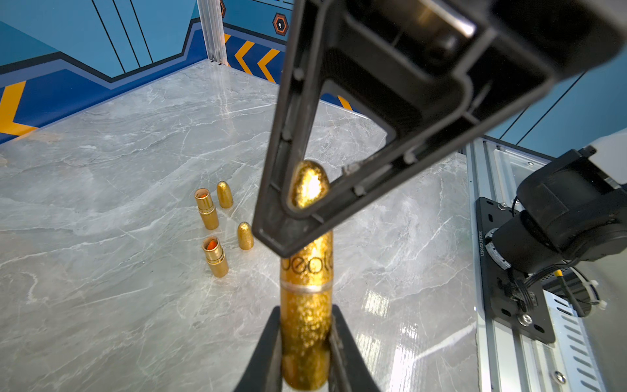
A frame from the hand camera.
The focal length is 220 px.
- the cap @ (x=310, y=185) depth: 3 inches
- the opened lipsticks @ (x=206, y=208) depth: 10 inches
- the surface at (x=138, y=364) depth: 8 inches
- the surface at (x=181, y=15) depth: 22 inches
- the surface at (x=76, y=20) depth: 16 inches
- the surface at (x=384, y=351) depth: 9 inches
